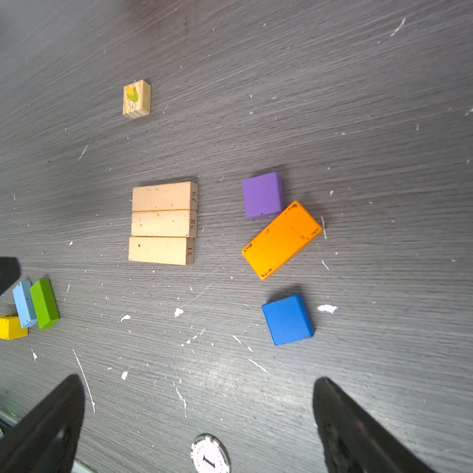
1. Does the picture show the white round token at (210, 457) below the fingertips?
Yes.
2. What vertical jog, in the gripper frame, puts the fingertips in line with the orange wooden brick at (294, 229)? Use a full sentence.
In the wrist camera image, the vertical offset of the orange wooden brick at (294, 229) from the gripper's pointing line is 0.4 cm up.
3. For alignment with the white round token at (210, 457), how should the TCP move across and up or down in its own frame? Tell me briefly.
The gripper should go 1.3 cm right and 18.6 cm down.
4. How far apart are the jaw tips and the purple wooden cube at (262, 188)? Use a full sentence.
The gap between the jaw tips and the purple wooden cube at (262, 188) is about 15.8 cm.
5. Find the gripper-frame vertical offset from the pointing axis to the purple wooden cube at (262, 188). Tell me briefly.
The gripper should go 2.6 cm up.
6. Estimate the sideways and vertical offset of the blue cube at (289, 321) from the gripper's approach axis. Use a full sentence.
It's 7.0 cm right and 5.3 cm down in the gripper's frame.
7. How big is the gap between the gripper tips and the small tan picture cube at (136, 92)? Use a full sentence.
The small tan picture cube at (136, 92) lies roughly 29.0 cm from the fingertips.
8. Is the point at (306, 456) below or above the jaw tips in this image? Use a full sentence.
In the image, the point at (306, 456) is below the jaw tips.
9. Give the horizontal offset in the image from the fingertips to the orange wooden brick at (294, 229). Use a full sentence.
I need to move sideways to line up with the orange wooden brick at (294, 229), and the move is 7.5 cm right.
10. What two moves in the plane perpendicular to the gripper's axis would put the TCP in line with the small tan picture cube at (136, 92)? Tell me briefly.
Go 6.4 cm left and 9.1 cm up.
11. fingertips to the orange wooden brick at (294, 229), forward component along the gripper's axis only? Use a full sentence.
The approach-axis offset between the TCP and the orange wooden brick at (294, 229) is 11.9 cm.
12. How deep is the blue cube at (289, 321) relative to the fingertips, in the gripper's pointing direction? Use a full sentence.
Along the gripper's pointing direction, the blue cube at (289, 321) lies ahead of the fingertips by 8.9 cm.
